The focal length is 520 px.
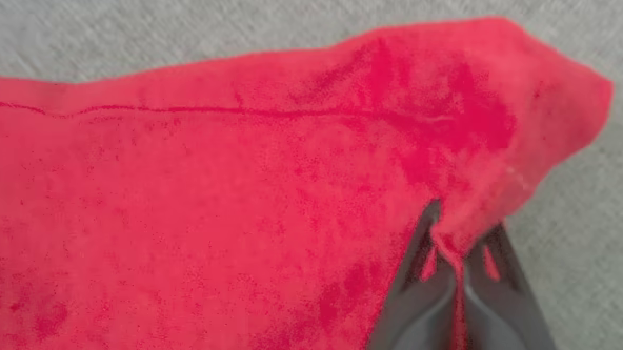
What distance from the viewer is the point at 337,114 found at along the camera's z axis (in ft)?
0.426

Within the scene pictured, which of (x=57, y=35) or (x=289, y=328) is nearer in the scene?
(x=289, y=328)

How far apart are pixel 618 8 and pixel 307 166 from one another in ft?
0.311

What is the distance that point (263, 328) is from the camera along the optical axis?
0.125 m

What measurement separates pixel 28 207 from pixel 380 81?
0.291 feet

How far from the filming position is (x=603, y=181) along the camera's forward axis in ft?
0.396

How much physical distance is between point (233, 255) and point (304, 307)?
0.021m

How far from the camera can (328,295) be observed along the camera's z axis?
123 mm

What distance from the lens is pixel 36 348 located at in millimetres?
137

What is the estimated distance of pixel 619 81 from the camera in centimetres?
12.3

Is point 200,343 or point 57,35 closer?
point 200,343

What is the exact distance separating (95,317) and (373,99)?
0.271 feet

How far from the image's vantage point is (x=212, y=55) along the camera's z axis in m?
0.143

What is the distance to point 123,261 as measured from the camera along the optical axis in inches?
5.32

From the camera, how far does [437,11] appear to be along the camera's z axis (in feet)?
0.439

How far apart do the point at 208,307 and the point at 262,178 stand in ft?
0.107

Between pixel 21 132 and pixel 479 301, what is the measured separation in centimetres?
12.1

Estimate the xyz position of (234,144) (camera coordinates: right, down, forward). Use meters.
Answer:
(-0.018, -0.008, 0.135)

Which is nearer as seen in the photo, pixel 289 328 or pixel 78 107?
pixel 289 328

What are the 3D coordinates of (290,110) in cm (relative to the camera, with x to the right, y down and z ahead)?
(-0.5, -1.6, 13.3)

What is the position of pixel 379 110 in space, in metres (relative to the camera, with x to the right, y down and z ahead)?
(0.016, -0.016, 0.126)
